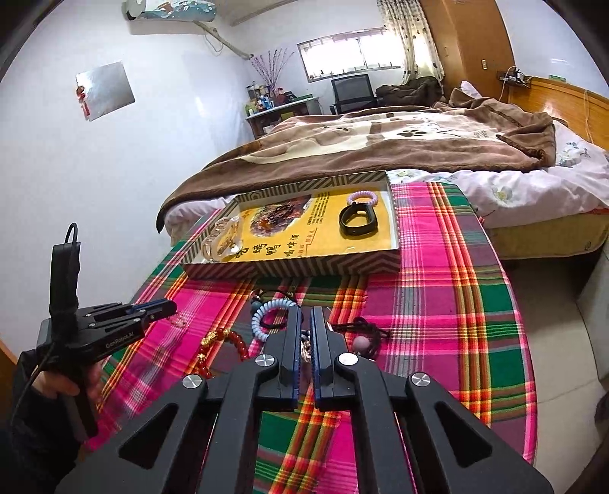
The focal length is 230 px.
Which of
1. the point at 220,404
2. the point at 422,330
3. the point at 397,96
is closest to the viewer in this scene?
the point at 220,404

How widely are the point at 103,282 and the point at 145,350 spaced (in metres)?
1.171

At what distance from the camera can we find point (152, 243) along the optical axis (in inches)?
51.93

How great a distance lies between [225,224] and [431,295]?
31.0 cm

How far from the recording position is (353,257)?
0.811 feet

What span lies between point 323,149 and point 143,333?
89.2 cm

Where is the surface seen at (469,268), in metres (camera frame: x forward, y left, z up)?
(0.218, -0.190, -0.015)

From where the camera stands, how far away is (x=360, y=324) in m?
0.211

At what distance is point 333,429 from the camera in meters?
0.143

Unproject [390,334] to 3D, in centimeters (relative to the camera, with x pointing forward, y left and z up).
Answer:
(19.6, -8.0, -7.3)

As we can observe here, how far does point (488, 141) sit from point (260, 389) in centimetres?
107.9

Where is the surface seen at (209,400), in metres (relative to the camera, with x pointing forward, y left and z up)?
(0.060, 0.030, -0.047)

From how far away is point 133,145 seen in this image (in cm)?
110.6

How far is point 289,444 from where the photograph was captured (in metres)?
0.140

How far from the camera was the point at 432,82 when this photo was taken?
1592 mm

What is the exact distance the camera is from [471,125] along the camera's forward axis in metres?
0.867

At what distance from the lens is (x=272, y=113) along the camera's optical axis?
2297 mm

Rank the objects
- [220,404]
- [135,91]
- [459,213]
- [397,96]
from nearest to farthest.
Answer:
[220,404], [459,213], [135,91], [397,96]

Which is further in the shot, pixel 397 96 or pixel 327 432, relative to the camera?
pixel 397 96

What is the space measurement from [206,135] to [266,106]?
0.903 metres

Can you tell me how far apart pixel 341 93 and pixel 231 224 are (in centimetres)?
252.7

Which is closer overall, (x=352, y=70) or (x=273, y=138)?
(x=273, y=138)

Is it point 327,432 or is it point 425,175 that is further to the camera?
point 425,175
